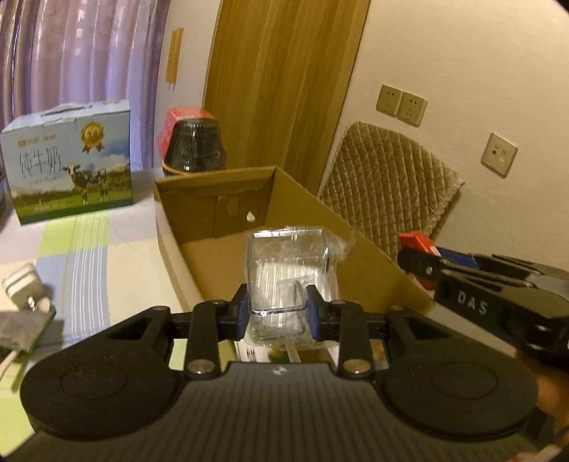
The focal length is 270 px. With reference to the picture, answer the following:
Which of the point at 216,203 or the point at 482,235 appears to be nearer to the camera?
the point at 216,203

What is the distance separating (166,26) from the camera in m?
0.900

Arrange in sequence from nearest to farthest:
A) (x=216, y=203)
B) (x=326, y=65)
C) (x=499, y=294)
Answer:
(x=499, y=294) → (x=216, y=203) → (x=326, y=65)

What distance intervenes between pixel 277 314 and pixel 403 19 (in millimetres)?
897

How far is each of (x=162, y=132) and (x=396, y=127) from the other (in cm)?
64.8

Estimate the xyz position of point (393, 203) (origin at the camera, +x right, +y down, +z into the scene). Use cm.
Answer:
(32.0, -6.5, 70.1)

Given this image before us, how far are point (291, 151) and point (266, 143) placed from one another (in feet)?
0.350

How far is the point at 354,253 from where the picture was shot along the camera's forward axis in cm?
33.7

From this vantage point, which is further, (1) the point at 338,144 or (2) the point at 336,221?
(1) the point at 338,144

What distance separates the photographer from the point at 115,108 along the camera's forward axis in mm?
378

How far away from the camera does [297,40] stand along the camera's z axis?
61.8 cm

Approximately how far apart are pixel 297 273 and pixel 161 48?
135.8cm

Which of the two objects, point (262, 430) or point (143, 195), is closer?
point (262, 430)

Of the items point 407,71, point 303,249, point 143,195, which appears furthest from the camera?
point 407,71

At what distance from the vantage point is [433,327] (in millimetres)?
75

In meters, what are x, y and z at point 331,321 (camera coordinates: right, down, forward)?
(0.020, 0.037, 0.098)

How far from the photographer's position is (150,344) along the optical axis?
0.215 feet

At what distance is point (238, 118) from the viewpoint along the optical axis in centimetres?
68.2

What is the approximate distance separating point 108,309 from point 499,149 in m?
0.851

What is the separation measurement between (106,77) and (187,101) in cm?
71.2

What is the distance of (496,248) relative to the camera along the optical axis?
20.65 inches

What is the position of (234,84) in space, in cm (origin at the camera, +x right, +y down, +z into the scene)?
(-11.9, -37.0, 61.4)

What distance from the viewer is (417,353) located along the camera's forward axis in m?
0.060
